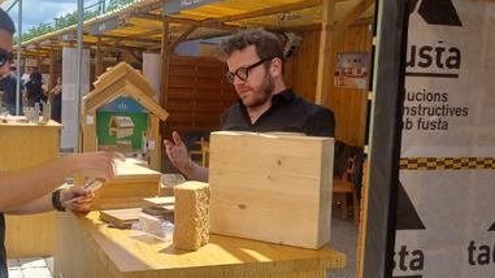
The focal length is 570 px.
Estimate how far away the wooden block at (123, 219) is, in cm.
186.0
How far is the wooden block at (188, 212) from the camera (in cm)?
150.5
